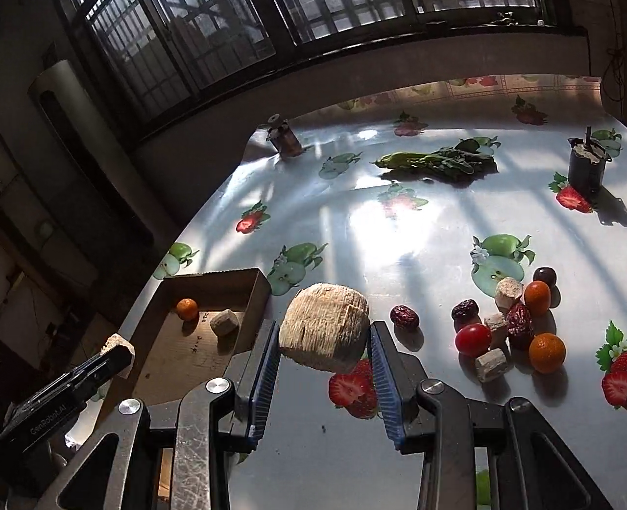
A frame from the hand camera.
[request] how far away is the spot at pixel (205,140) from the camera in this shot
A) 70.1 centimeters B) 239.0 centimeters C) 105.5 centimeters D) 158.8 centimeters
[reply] D
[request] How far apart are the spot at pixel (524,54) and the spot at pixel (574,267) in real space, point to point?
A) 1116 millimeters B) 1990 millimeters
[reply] A
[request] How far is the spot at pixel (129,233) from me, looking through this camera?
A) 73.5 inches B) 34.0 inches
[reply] A
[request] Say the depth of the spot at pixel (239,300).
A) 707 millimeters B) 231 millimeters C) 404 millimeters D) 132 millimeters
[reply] C
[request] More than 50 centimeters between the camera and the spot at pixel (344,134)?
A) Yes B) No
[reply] A
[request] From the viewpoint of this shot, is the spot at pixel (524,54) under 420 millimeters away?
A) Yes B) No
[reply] B
